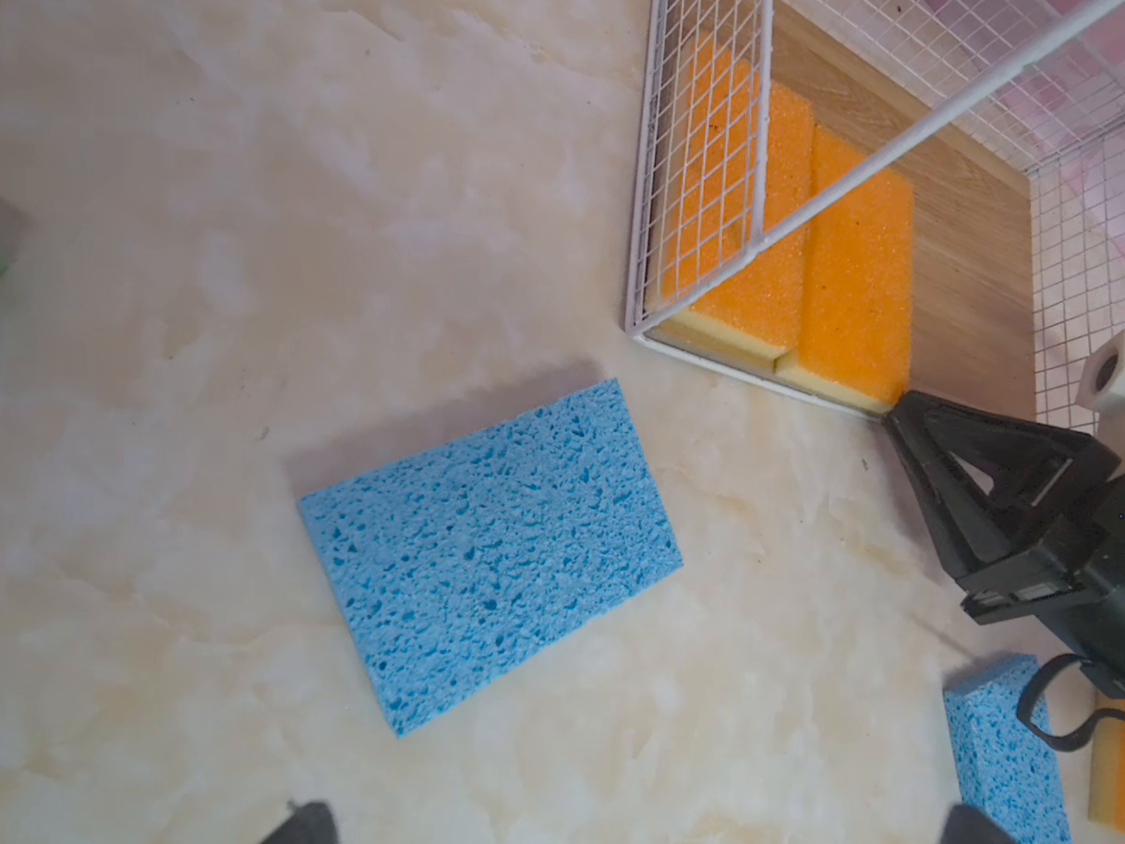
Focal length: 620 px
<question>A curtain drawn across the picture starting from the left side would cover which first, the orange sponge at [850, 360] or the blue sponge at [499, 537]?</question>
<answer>the blue sponge</answer>
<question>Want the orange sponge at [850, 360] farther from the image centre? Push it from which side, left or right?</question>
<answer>left</answer>
